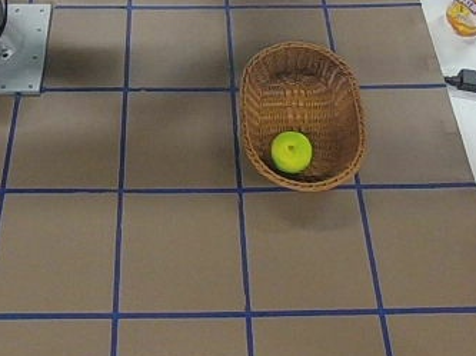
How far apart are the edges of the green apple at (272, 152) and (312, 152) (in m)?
0.076
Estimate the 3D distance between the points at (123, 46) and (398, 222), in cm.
70.1
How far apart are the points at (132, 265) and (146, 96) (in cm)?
37.3
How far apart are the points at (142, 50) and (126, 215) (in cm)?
40.0
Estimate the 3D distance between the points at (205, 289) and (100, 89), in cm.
48.8
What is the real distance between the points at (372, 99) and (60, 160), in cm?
68.6
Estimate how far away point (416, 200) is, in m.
1.044
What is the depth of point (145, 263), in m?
0.992
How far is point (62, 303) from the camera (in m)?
0.955
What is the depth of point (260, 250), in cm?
100.2
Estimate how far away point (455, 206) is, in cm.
103.8
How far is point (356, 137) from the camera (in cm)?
104.7
